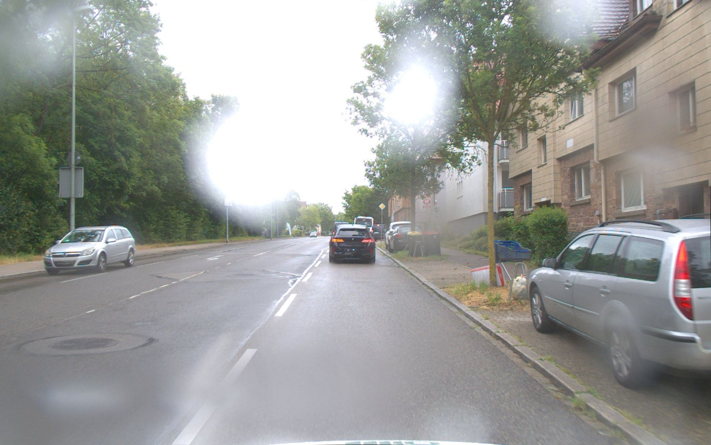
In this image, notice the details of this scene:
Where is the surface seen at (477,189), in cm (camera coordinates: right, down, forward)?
(708, -172, 3631)

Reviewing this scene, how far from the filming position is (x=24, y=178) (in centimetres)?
2813

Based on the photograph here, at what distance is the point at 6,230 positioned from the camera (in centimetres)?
2621

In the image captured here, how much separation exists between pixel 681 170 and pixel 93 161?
2783 centimetres

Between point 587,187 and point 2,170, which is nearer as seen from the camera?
point 587,187

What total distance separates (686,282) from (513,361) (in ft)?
7.95

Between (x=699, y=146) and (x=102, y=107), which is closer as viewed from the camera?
(x=699, y=146)

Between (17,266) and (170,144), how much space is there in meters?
19.3

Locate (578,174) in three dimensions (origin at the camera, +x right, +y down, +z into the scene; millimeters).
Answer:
(7953, -1546, 21860)

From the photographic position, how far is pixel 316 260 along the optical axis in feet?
83.2

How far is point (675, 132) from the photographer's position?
1481cm

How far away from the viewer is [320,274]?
61.9ft

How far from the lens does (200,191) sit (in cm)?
5303

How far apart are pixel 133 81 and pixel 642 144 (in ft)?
84.2

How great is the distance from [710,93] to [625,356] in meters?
10.2

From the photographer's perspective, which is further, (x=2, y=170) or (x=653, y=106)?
(x=2, y=170)

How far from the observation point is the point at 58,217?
30.4 m

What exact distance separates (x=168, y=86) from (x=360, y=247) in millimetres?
17510

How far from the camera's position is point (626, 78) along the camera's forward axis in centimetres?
1776

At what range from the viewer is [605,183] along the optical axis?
62.0 ft

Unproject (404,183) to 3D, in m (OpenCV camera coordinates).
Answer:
(2.02, -1.56, 27.95)

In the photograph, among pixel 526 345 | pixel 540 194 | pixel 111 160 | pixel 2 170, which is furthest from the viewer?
pixel 111 160

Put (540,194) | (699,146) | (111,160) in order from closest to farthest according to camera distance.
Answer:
(699,146) → (540,194) → (111,160)
